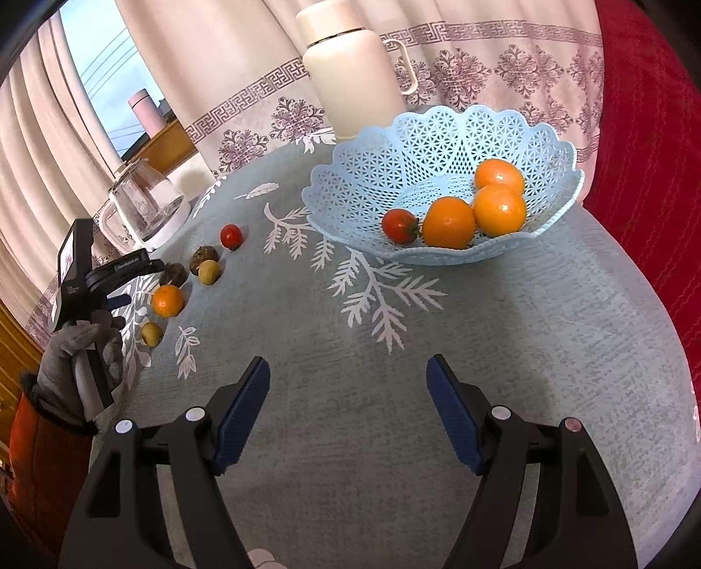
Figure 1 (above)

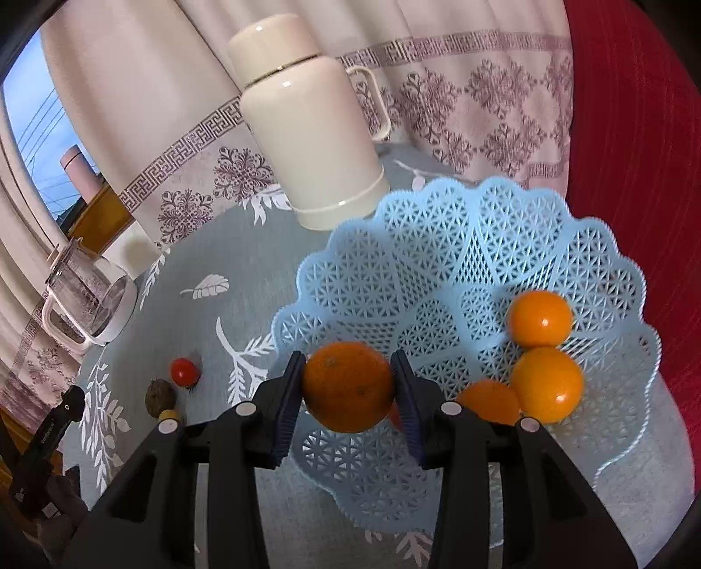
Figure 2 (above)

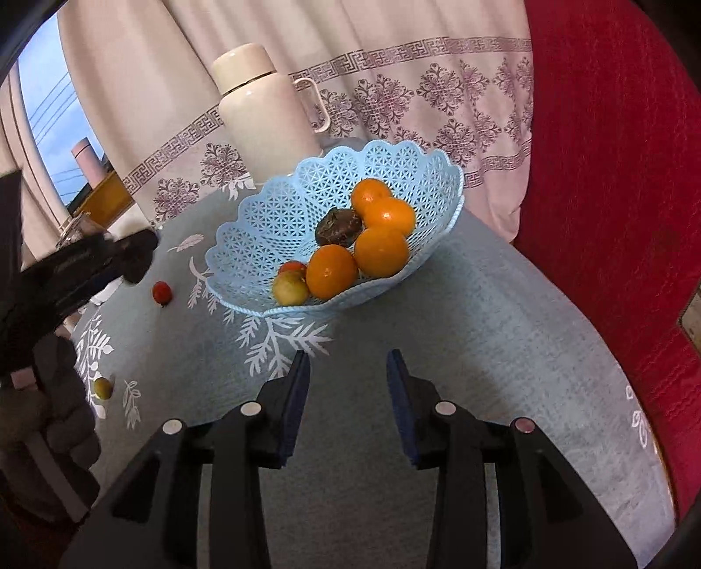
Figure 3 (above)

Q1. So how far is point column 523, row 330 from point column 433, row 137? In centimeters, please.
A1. 68.4

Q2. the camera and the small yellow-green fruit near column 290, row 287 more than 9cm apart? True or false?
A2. True.

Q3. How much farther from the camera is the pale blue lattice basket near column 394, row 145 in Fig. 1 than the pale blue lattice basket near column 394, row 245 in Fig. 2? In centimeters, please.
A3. 5.4

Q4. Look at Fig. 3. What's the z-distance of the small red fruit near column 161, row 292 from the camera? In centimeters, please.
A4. 27.9

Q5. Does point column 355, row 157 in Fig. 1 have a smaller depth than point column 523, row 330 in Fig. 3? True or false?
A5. False.

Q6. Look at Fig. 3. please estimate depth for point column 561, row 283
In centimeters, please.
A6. 78.4

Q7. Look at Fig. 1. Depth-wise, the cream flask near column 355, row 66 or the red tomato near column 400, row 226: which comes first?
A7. red tomato

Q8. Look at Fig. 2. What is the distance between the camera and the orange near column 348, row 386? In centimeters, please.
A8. 9.6

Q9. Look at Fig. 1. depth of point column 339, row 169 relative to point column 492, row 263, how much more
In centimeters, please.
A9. 8.1

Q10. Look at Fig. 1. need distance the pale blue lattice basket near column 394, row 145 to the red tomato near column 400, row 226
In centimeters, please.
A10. 12.4

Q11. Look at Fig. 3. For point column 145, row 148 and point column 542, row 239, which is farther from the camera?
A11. point column 542, row 239

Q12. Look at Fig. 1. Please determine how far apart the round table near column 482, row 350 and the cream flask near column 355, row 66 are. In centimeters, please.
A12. 35.2

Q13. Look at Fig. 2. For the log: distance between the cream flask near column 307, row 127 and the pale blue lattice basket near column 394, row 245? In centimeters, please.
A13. 14.1

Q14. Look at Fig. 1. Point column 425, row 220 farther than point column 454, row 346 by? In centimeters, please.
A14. 3.2

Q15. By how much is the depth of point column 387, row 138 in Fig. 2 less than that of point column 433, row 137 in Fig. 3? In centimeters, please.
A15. 11.7

